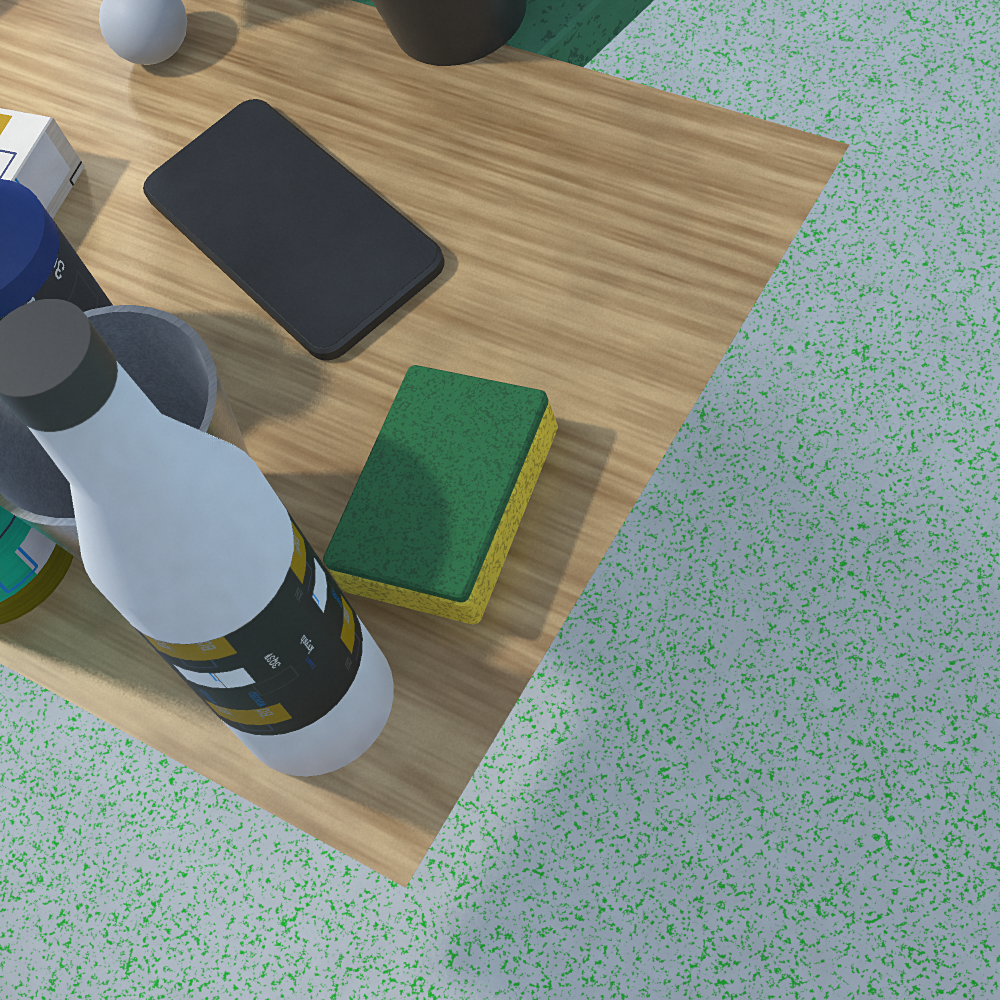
[request] Estimate, in the real 3D scene, the distance from the bottle at pixel column 197, row 552 to the sponge at pixel column 442, row 493. [cm] Leave out the unit.
[reply] 15.8
[request] Depth of the sponge at pixel column 442, row 493 from the viewer in cm? Leave out the unit.
[reply] 62.8
[request] camera to the phone at pixel column 294, row 228 longer than camera to the bottle at pixel column 197, row 552? Reply YES or NO.
[reply] YES.
[request] The spot at column 247, row 578 — depth in cm? Leave out the unit.
[reply] 50.1
[request] What is the depth value of the spot at column 349, row 524 in cm? Leave out the unit.
[reply] 63.0
[request] Depth check: is the spot at column 627, row 961 in front of the spot at column 135, row 621 from the camera's point of view? Reply YES or NO.
[reply] NO.
[request] Give me the depth of the spot at column 177, row 463. [cm] Leave out the unit.
[reply] 47.4
[request] Now find how far the phone at pixel column 294, row 228 is from the spot at column 177, row 463. [cm] Leave out the unit.
[reply] 28.0
